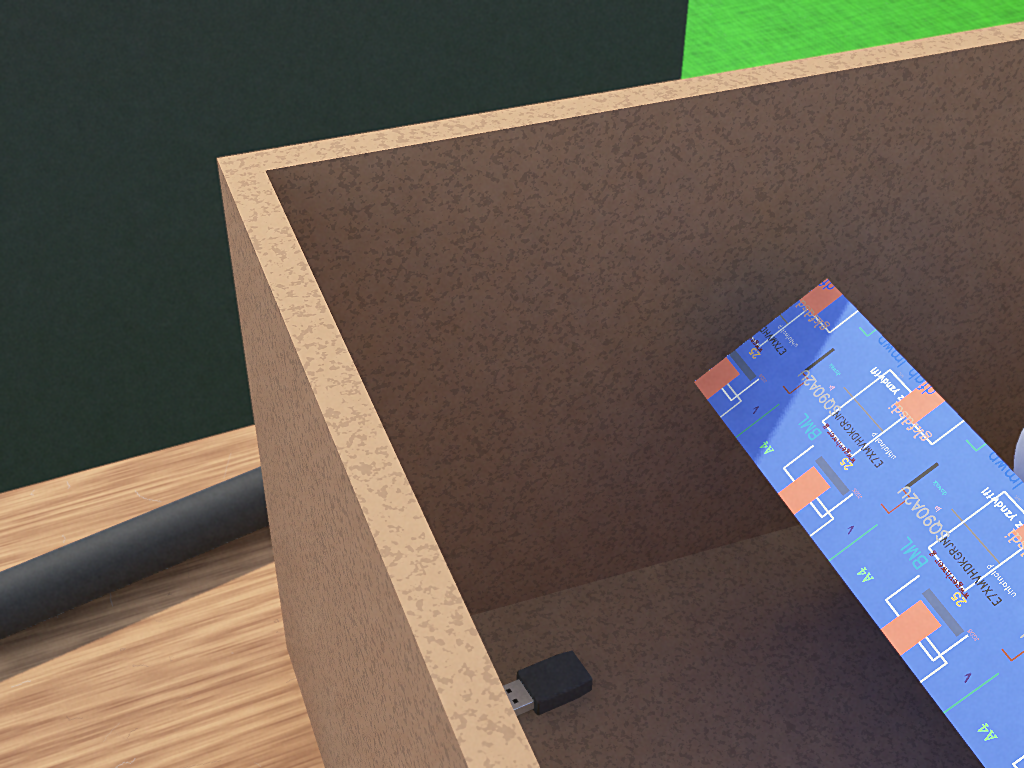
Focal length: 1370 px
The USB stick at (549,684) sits fifty-two centimetres from the camera.
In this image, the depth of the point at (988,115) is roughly forty-nine centimetres.
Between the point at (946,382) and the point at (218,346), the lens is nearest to the point at (946,382).
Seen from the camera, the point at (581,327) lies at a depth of forty-eight centimetres.
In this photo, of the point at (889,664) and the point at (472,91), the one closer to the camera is the point at (889,664).
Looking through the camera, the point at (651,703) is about fifty-two centimetres away.
